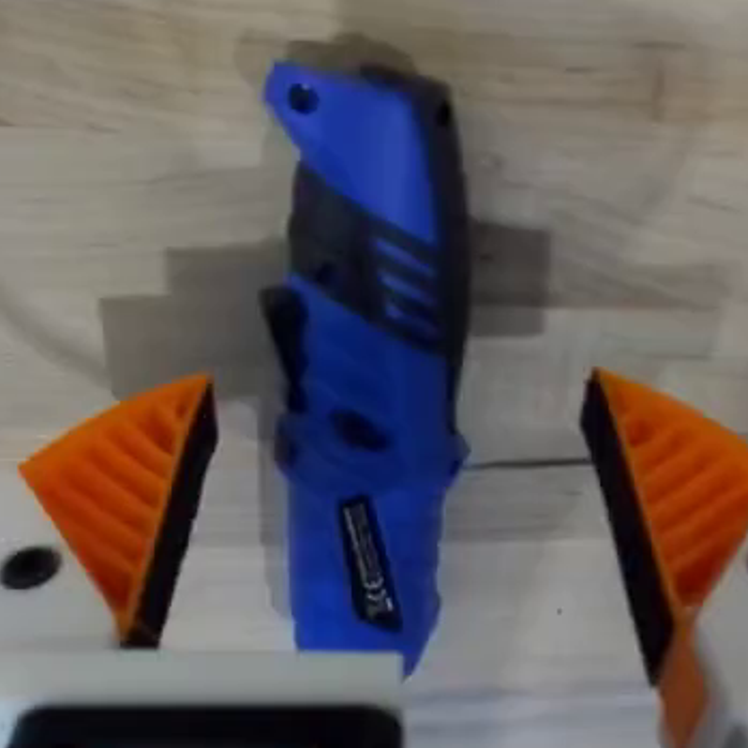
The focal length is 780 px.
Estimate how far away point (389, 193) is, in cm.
18.1
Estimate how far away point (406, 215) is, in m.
0.18
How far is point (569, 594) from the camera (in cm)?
30.0
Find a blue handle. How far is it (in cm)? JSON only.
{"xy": [365, 311], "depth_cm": 19.3}
